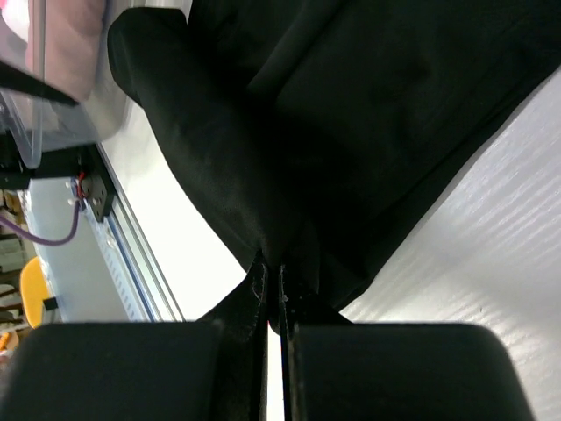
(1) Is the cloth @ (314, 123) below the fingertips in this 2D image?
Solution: no
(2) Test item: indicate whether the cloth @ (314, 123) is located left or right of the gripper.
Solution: right
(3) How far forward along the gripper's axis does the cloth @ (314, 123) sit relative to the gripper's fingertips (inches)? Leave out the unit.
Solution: 2.9
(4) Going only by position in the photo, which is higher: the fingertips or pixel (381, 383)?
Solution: the fingertips
